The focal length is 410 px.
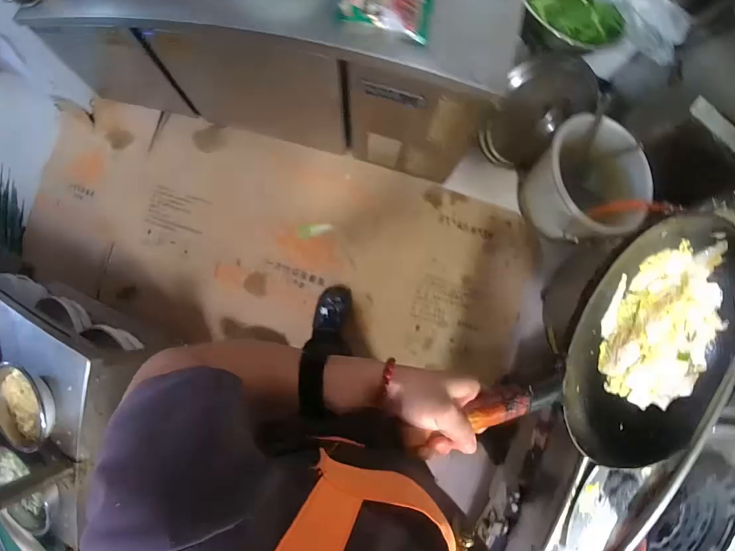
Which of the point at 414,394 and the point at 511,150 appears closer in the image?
the point at 414,394

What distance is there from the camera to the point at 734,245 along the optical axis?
38.0 centimetres

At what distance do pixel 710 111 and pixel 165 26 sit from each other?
1.53 m

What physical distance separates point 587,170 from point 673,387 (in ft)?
2.90

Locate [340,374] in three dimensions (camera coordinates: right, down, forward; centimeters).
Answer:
(-2.4, 8.7, 35.5)

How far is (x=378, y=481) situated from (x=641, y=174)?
1318mm

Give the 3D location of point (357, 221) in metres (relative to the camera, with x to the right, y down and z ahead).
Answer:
(-0.036, -0.196, 1.477)

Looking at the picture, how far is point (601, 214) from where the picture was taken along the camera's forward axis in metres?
1.16

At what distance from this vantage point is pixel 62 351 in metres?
0.60

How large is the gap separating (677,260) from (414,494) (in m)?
0.47

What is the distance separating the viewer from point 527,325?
1.44 meters

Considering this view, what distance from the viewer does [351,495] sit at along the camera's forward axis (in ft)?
0.73

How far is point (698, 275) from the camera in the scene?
1.484 feet

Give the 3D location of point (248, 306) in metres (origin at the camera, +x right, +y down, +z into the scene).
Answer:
(-0.428, 0.113, 1.421)

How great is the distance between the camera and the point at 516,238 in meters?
1.45

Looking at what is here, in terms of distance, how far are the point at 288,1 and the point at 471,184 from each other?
0.99m

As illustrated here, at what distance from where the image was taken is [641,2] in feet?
2.62

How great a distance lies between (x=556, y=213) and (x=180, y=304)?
133.5 centimetres

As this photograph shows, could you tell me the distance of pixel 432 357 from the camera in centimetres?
142.3
